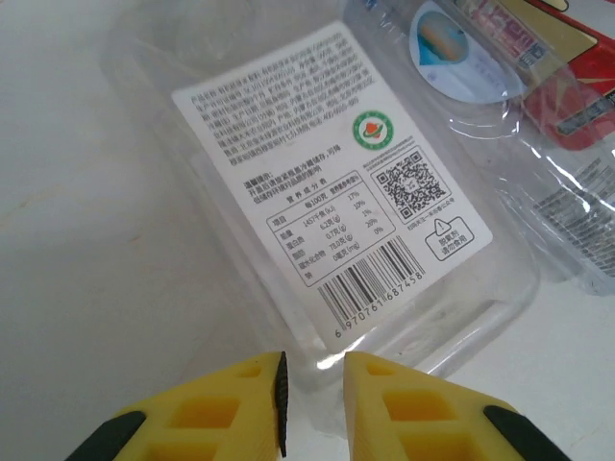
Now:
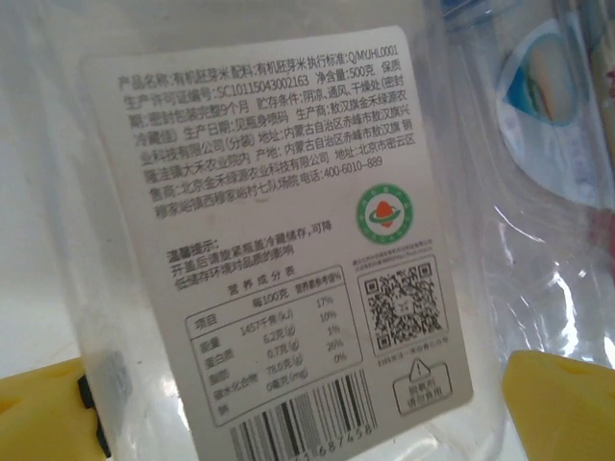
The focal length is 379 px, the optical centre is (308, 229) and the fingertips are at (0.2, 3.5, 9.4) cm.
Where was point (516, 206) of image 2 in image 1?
[463, 123]
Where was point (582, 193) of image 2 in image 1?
[500, 93]
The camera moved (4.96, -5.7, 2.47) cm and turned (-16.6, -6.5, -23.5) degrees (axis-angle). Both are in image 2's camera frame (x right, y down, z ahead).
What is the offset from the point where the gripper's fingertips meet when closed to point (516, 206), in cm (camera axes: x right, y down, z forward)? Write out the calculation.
Match in image 1: (463, 123)
Lens distortion: small
Corrected for the turn = (463, 123) rotated by (16.6, 6.5, 23.5) degrees = (596, 80)
Parallax in y = 80 - 206 = -126 px
Pixels from centre = 80 - 229 = -149 px
Depth = (focal length * move down - pixels from centre * move ahead) / parallax = (379 * (-5.7) - (-149) * 2.47) / (-126) = (-2160.3 - (-368.03)) / (-126) = -1792.27 / (-126) = 14.2 cm
Right of the camera = (x - centre x) * depth / focal length = (516 - 308) * 14.2 / 379 = 7.8 cm
Down from the camera = (y - centre y) * depth / focal length = (206 - 229) * 14.2 / 379 = -0.9 cm
From the fingertips = (right, down, depth) - fingertips = (7.8, -0.9, 14.2) - (0.2, 3.5, 9.4) = (7.6, -4.4, 4.8) cm
Between the fingers? no
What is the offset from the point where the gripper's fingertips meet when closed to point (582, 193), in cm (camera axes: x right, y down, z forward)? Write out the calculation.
Match in image 1: (500, 93)
Lens distortion: small
Corrected for the turn = (500, 93) rotated by (16.6, 6.5, 23.5) degrees = (661, 62)
Parallax in y = 62 - 193 = -131 px
Pixels from centre = 62 - 229 = -167 px
Depth = (focal length * move down - pixels from centre * move ahead) / parallax = (379 * (-5.7) - (-167) * 2.47) / (-131) = (-2160.3 - (-412.49)) / (-131) = -1747.81 / (-131) = 13.3 cm
Right of the camera = (x - centre x) * depth / focal length = (582 - 308) * 13.3 / 379 = 9.6 cm
Down from the camera = (y - centre y) * depth / focal length = (193 - 229) * 13.3 / 379 = -1.3 cm
From the fingertips = (right, down, depth) - fingertips = (9.6, -1.3, 13.3) - (0.2, 3.5, 9.4) = (9.4, -4.8, 3.9) cm
Between the fingers? no
